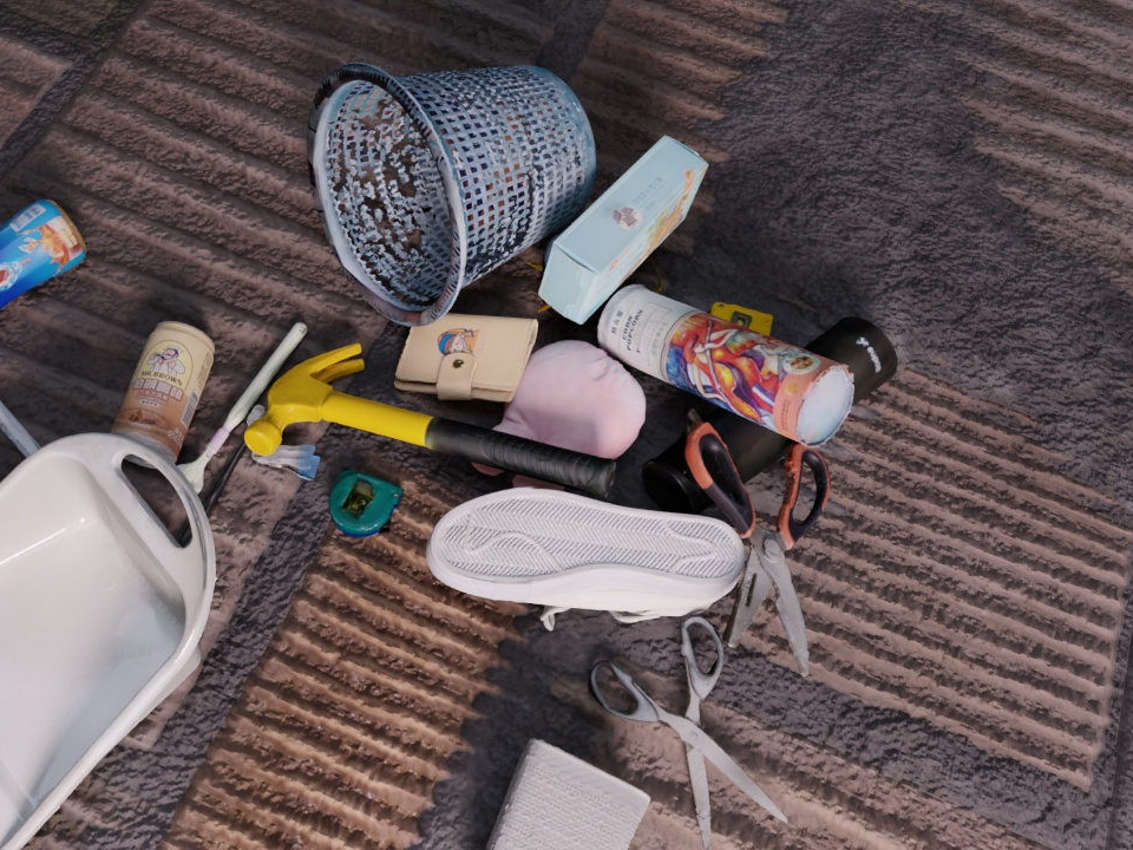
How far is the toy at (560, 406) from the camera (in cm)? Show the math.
Edges: (518, 381), (645, 415)
True size parallel to the image plane ≈ 11.2 cm
Size in the image = sqrt((645 - 518)^2 + (415 - 381)^2) = 131 px
Focal length ≈ 1080 px
Depth = focal length * true size / size in the image = 1080 * 11.2 / 131 = 92.3 cm
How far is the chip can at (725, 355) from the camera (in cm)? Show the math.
Edges: (600, 315), (848, 413)
True size parallel to the image plane ≈ 22.1 cm
Size in the image = sqrt((848 - 600)^2 + (413 - 315)^2) = 267 px
Depth = focal length * true size / size in the image = 1080 * 22.1 / 267 = 89.4 cm
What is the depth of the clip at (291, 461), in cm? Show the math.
Edges: (253, 452), (316, 474)
True size parallel to the image plane ≈ 5.6 cm
Size in the image = sqrt((316 - 253)^2 + (474 - 452)^2) = 67 px
Depth = focal length * true size / size in the image = 1080 * 5.6 / 67 = 90.3 cm
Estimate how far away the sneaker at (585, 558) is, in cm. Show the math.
Edges: (430, 536), (734, 589)
True size parallel to the image plane ≈ 24.1 cm
Size in the image = sqrt((734 - 430)^2 + (589 - 536)^2) = 309 px
Depth = focal length * true size / size in the image = 1080 * 24.1 / 309 = 84.2 cm
